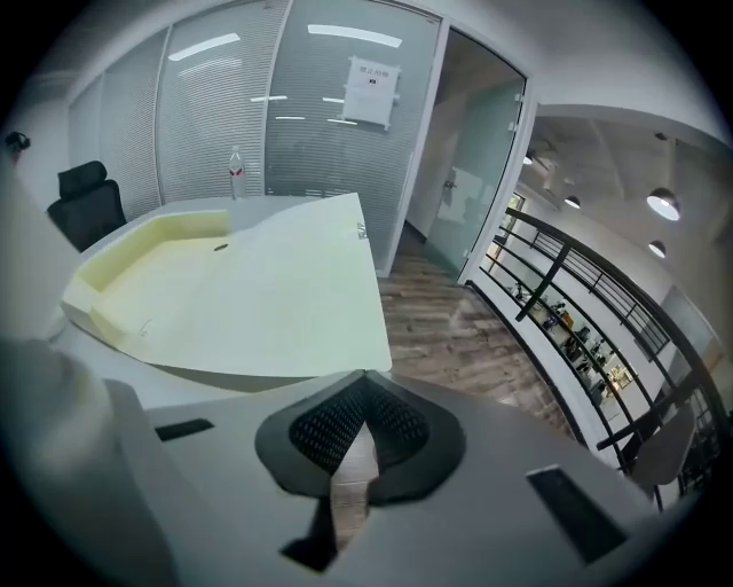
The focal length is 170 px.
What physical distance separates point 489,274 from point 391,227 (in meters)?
1.330

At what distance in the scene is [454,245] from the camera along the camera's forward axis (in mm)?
1953

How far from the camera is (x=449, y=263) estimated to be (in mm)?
2044

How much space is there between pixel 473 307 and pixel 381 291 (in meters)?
0.943

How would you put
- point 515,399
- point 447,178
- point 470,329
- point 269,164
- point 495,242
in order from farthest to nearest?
1. point 447,178
2. point 495,242
3. point 470,329
4. point 269,164
5. point 515,399

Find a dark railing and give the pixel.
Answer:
(573, 287)

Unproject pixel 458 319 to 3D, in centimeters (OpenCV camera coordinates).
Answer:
(79.2, 24.1, 140.2)

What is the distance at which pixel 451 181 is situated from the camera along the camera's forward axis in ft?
6.140

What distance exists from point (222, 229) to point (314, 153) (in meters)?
1.093

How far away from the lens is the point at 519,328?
1303mm

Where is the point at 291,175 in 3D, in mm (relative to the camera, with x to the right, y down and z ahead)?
(-555, -845, 1078)

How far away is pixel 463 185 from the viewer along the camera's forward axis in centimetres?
170.5

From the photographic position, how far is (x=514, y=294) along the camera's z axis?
59.79 inches

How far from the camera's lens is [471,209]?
5.425ft

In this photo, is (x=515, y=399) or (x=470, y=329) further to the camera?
(x=470, y=329)

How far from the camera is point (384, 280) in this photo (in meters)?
1.671

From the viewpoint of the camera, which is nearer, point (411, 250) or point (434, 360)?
point (434, 360)

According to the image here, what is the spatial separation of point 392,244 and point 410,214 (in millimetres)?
1748
